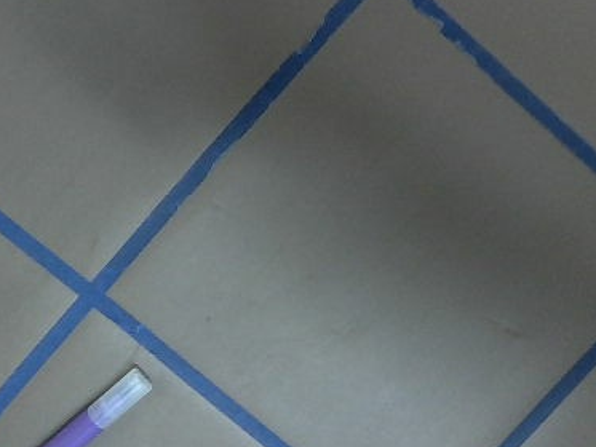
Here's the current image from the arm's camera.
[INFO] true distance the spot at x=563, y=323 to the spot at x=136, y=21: 29 cm.
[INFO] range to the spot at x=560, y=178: 42 cm.
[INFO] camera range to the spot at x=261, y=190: 40 cm.
